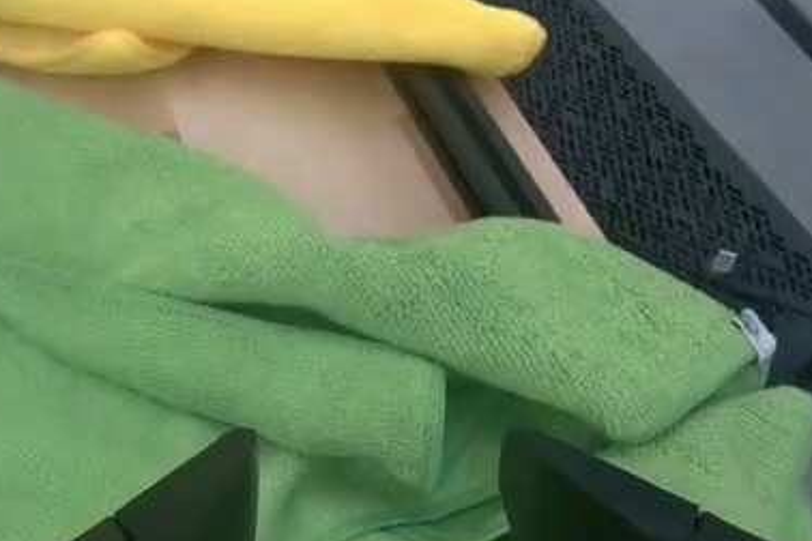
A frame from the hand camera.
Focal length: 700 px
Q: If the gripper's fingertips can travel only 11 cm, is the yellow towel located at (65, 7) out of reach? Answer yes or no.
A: Yes
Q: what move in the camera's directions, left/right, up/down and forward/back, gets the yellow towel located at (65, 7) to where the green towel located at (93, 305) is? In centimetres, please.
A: 3.2 to the right, 12.5 down, 6.1 back
